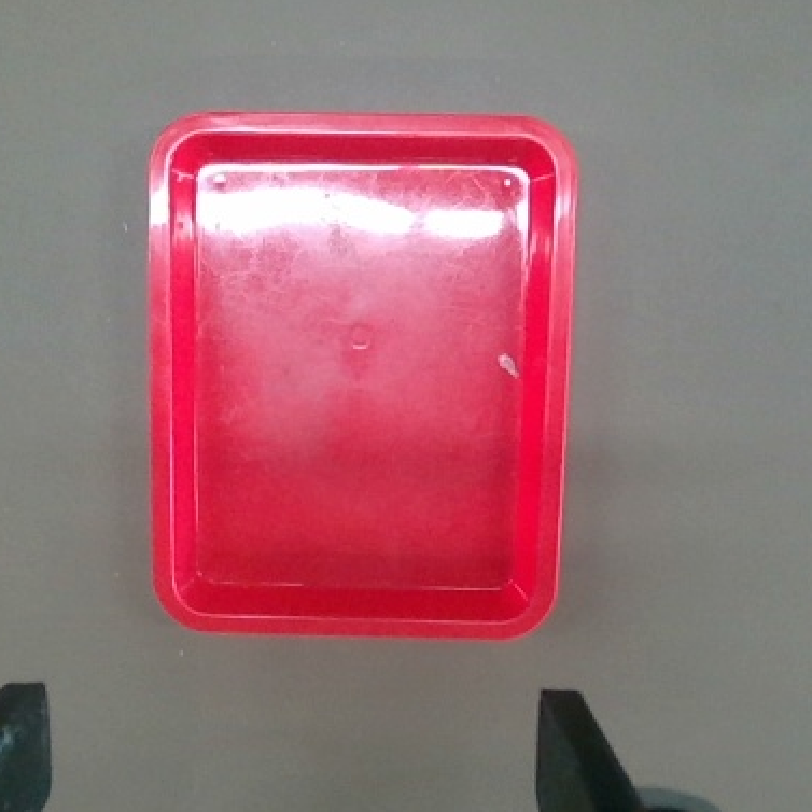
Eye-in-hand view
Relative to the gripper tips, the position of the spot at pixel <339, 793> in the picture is lower.
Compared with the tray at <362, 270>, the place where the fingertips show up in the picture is lower.
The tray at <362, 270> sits 41.1 cm from the gripper's fingertips.
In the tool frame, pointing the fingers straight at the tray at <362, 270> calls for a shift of 1.9 cm to the right and 10.2 cm up.
